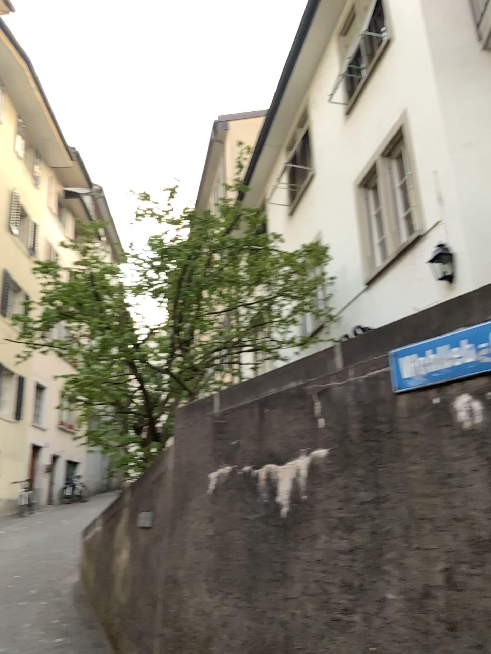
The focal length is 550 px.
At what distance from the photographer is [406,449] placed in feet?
8.05

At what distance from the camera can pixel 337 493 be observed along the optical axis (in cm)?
273

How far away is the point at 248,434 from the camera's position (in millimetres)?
3484

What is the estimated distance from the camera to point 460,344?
7.61ft

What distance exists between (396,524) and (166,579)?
2.16 metres

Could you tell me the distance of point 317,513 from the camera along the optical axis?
2.81 m

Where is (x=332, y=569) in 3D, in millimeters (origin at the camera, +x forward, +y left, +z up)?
(2631, -411, -1172)

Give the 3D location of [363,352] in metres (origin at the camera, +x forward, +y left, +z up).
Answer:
(2.77, -0.59, -0.14)

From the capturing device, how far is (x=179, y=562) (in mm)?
3805

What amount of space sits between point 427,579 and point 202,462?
195 centimetres

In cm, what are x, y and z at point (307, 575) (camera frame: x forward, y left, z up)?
(276, -30, -126)

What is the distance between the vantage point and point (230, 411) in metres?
3.70

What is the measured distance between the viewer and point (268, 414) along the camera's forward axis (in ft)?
11.0

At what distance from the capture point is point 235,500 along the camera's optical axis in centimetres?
342

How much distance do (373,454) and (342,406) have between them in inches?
12.9

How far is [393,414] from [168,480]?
2.24m
